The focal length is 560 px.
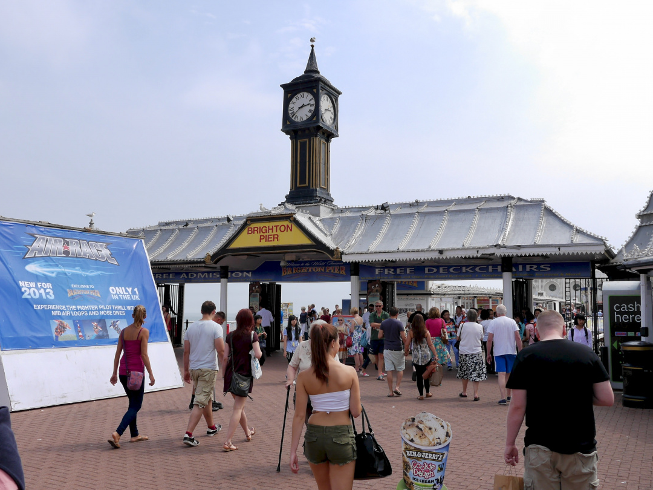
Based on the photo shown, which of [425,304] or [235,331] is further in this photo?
[425,304]

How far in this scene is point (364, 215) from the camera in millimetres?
19139

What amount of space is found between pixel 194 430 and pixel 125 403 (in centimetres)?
282

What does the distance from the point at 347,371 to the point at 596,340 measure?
11925mm

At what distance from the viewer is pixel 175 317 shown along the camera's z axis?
2256 centimetres

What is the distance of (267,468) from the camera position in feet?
19.6

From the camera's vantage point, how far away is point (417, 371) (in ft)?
35.2

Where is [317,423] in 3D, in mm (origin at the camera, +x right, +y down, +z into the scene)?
(-65, 1292, 4075)

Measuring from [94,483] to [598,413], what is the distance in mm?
7852

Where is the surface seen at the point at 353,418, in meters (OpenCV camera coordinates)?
(0.20, 1.31, 4.25)

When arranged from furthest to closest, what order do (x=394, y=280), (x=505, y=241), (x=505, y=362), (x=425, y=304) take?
(x=425, y=304) > (x=394, y=280) > (x=505, y=241) > (x=505, y=362)

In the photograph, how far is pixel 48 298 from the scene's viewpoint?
392 inches

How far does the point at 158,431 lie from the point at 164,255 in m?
13.8

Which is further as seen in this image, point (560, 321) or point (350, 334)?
point (350, 334)

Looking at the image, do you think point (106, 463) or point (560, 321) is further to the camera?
point (106, 463)

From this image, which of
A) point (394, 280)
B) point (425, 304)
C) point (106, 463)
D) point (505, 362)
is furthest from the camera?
point (425, 304)

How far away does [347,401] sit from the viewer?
4.16 m

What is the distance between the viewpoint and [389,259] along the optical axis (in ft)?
54.0

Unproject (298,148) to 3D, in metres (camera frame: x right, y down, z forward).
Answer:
(-1.11, -3.87, 22.52)

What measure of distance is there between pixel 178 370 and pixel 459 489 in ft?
25.3

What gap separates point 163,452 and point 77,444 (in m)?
1.21

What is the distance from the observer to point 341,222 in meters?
19.4

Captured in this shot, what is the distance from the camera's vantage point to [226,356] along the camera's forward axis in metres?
7.00
